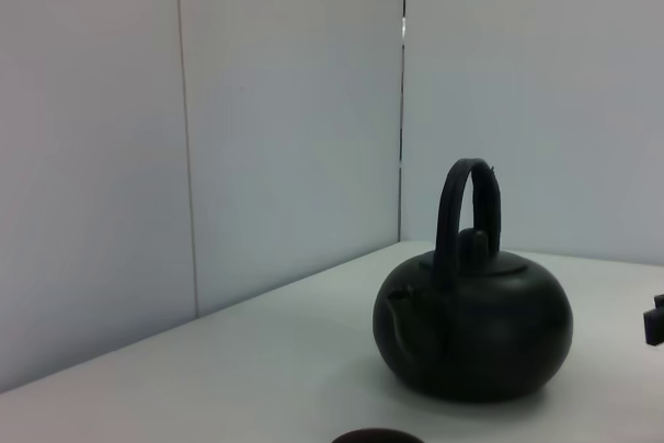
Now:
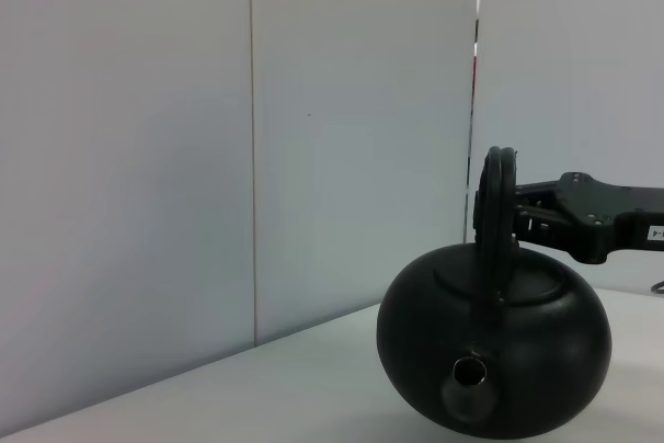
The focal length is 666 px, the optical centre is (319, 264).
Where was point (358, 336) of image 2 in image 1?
[296, 305]
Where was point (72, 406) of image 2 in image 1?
[15, 381]
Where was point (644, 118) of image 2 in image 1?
[561, 93]
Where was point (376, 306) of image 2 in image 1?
[314, 277]
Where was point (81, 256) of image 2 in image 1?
[18, 234]
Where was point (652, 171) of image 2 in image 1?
[568, 142]
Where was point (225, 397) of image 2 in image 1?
[166, 366]
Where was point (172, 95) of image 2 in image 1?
[103, 74]
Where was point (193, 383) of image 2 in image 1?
[135, 355]
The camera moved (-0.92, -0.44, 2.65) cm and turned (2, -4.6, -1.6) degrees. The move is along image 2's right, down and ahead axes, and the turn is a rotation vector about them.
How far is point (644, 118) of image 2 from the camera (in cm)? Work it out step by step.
Same point in image 1: (561, 93)
Lens distortion: small
With the camera's turn undone = (561, 93) rotated by (-2, 4.6, 1.6) degrees = (626, 120)
Shift in x = 626 - 644 = -18 px
Pixels from centre = 626 - 319 = 307 px
Depth = (focal length · move right - pixels from centre · move ahead) / shift = (666 · (-0.92) - 307 · 2.65) / (-18) = (-612.72 - 813.55) / (-18) = -1426.27 / (-18) = 79.2 cm
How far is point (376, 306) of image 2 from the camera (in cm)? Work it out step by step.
Same point in image 1: (314, 277)
Lens distortion: small
With the camera's turn undone = (314, 277) rotated by (-2, 4.6, 1.6) degrees = (367, 301)
Shift in x = 367 - 376 = -9 px, too small to triangulate
Depth ≈ 76.5 cm
